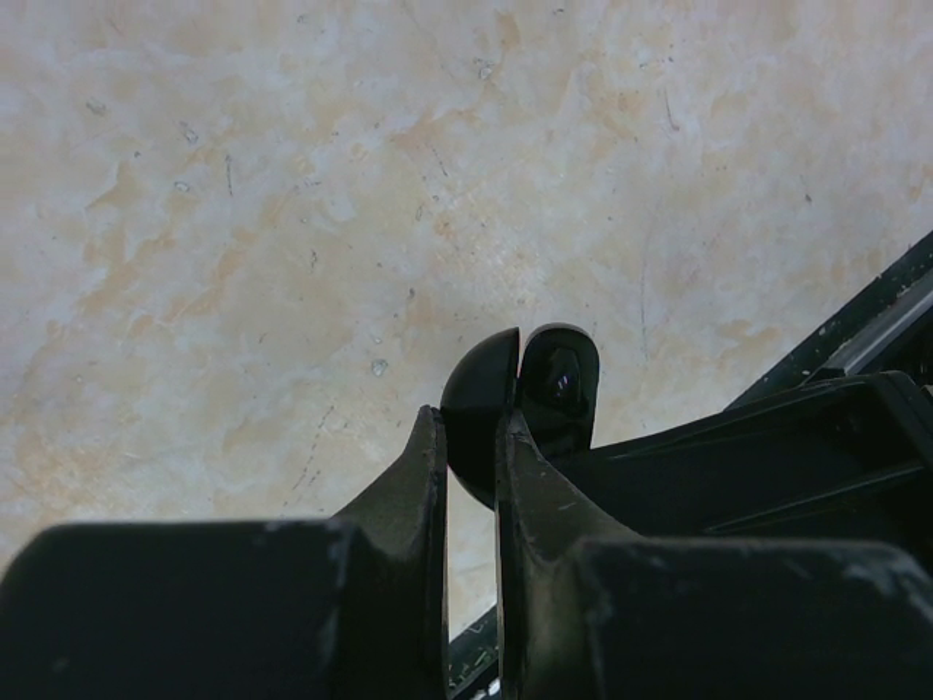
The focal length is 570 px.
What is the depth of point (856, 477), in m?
0.131
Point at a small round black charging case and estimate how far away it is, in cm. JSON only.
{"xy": [481, 401], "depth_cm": 13.6}
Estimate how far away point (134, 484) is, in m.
0.277
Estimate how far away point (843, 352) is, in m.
0.426
